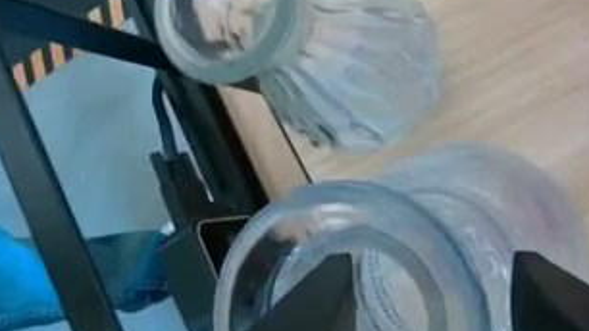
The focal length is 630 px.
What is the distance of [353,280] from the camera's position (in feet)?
0.31

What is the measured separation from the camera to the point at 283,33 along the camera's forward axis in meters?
0.14

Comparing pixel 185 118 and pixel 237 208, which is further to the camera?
pixel 185 118

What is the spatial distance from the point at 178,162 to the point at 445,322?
220 mm

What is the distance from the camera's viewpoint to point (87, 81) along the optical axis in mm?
1416

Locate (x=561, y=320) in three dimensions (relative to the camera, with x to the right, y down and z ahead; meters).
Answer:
(0.035, 0.021, 0.079)

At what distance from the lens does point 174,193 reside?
0.29 metres

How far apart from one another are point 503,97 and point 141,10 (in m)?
0.21

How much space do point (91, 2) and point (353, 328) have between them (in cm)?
152.4

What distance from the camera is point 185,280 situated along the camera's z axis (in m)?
0.27

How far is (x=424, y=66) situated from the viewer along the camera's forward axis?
0.20 metres

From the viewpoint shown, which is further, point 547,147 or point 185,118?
point 185,118

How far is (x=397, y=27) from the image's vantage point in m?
0.19

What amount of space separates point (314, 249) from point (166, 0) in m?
0.07

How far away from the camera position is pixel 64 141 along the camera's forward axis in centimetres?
144.5

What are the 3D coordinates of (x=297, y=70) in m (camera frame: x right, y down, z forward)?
(0.001, -0.024, 0.163)

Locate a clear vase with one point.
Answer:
(384, 247)

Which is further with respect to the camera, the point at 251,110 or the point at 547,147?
the point at 251,110
